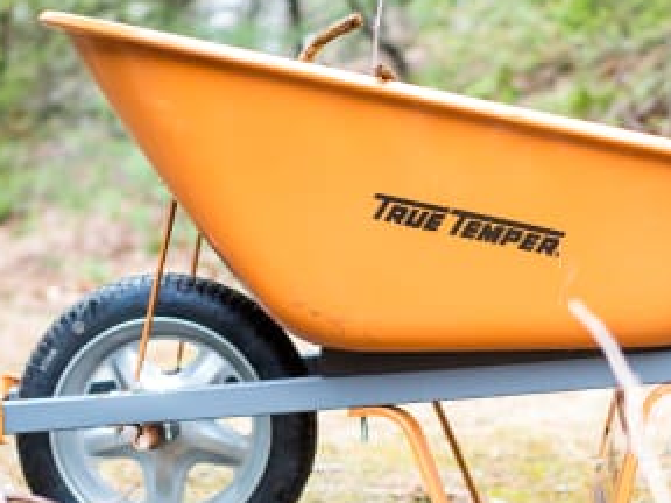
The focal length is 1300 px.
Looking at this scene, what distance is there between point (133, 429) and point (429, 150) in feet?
3.25

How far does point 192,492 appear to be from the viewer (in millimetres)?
3873

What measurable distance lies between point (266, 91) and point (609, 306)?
0.73 metres

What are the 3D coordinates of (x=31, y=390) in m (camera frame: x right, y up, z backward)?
(-0.61, -0.28, -2.73)

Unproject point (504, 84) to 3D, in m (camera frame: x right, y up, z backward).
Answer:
(1.02, 1.01, -7.81)

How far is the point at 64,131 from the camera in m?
10.7

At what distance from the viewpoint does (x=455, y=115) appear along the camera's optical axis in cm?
224

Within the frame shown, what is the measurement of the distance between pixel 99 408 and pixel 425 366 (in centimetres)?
64

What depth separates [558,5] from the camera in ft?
23.5

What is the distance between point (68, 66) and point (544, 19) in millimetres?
5136

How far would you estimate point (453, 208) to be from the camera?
232cm

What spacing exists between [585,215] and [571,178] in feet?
0.25

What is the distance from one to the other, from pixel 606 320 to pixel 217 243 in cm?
74

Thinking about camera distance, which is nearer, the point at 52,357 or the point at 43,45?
the point at 52,357

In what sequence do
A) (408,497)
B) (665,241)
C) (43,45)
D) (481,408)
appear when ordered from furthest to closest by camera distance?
(43,45) → (481,408) → (408,497) → (665,241)

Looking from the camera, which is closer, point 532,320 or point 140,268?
point 532,320

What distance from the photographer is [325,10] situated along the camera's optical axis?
9573 mm

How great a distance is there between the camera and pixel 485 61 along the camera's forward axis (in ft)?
26.2

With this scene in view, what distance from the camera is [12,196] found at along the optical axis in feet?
35.6

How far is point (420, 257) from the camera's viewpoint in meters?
2.38

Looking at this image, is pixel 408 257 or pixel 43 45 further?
pixel 43 45

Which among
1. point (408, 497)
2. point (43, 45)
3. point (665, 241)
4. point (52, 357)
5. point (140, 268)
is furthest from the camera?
point (43, 45)

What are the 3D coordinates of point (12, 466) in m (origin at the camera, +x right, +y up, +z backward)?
(-0.94, -0.64, -3.97)
